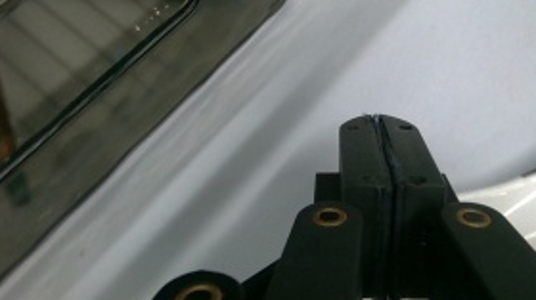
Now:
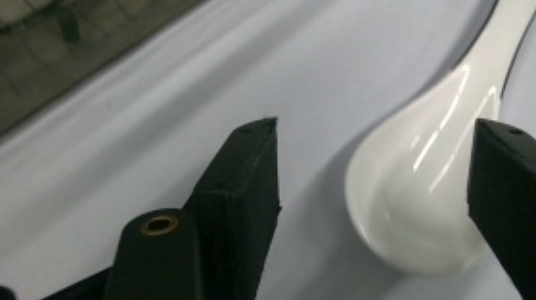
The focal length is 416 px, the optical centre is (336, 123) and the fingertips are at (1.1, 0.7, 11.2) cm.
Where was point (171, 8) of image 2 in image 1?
[144, 121]
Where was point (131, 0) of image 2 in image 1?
[96, 122]
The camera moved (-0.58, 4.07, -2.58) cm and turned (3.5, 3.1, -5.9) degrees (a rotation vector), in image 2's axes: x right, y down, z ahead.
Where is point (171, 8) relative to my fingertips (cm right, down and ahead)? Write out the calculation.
Match in image 1: (144, 121)
Lens distortion: small
With the camera's turn undone = (144, 121) rotated by (-3.5, -3.1, 5.9) degrees = (116, 125)
Disparity in y = 125 - 8 = 117 px
Pixels from centre = 125 - 123 = 2 px
Depth = (focal length · move down - pixels from centre · move ahead) / disparity = (416 · 4.07 - 2 · (-2.58)) / 117 = (1693.12 - (-5.16)) / 117 = 1698.28 / 117 = 14.5 cm
Right of the camera = (x - centre x) · depth / focal length = (171 - 336) · 14.5 / 416 = -5.8 cm
Down from the camera = (y - centre y) · depth / focal length = (8 - 123) · 14.5 / 416 = -4.0 cm
From the fingertips = (right, down, depth) - fingertips = (-5.8, -4.0, 14.5) - (1.1, 0.7, 11.2) = (-6.9, -4.7, 3.3) cm
If I closed now, would that point be between the fingertips? no
